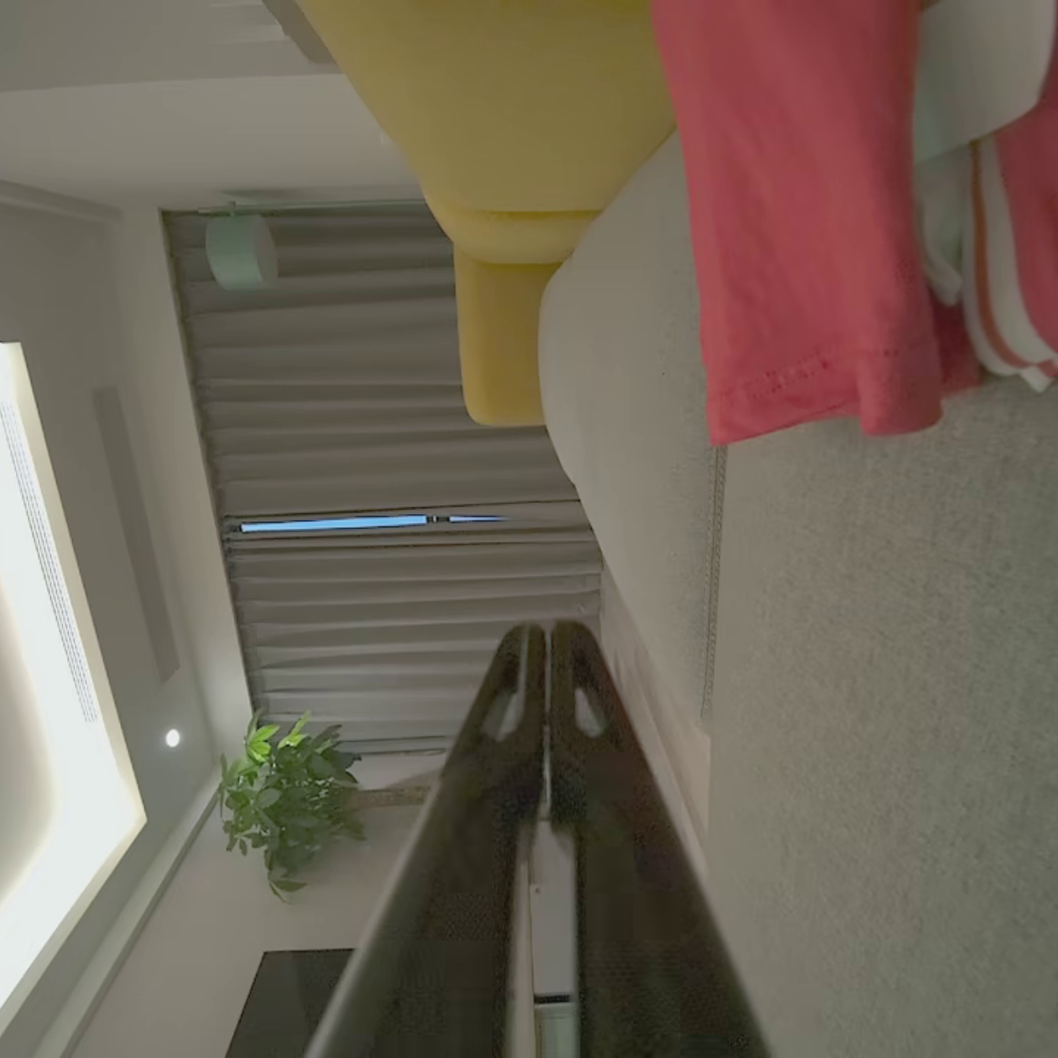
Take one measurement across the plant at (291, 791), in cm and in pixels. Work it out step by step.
True size: about 66.6 cm
Endpoints: (229, 843), (341, 750)
Apparent size = sqrt((341 - 229)^2 + (843 - 750)^2) = 146 px
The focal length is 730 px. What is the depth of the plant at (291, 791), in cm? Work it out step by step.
Depth = focal length * true size / apparent size = 730 * 66.6 / 146 = 333.0 cm
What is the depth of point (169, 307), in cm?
342.1
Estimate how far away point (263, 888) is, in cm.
337.7
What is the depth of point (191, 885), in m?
3.418
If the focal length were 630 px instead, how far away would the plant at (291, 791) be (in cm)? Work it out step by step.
Depth = focal length * true size / apparent size = 630 * 66.6 / 146 = 287.4 cm
